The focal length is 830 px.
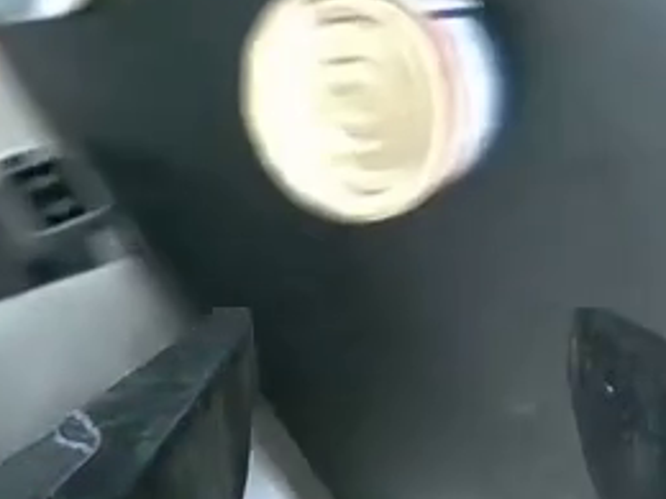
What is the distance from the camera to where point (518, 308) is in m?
0.323

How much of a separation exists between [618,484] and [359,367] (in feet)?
0.982

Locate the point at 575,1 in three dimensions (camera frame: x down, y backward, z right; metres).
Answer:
(-0.083, -0.272, 0.081)

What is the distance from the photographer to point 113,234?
0.475m

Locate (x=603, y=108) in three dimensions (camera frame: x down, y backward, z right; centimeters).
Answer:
(-4.8, -27.7, 9.1)

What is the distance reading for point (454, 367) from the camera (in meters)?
0.352

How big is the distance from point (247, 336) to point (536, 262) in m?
0.231

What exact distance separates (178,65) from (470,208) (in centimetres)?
17.4

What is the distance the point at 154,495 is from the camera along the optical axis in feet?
0.216

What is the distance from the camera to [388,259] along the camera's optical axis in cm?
35.9

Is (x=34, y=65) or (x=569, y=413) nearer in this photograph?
(x=569, y=413)

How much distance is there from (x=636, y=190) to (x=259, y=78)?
14.5 centimetres

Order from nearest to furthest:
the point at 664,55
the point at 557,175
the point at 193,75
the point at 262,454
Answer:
the point at 664,55, the point at 557,175, the point at 193,75, the point at 262,454

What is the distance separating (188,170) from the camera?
1.410 ft

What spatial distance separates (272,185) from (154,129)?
8.7cm

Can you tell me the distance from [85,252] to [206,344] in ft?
1.296

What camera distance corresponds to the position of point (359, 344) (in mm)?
385

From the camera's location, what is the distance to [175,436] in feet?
0.234

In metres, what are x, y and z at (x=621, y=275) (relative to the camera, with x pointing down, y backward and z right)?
(0.009, -0.291, 0.101)

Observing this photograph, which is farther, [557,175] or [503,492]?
[503,492]

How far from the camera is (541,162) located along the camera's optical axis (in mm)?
298

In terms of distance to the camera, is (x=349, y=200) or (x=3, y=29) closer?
(x=349, y=200)

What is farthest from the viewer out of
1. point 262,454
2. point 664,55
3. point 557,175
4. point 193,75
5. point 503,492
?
point 262,454
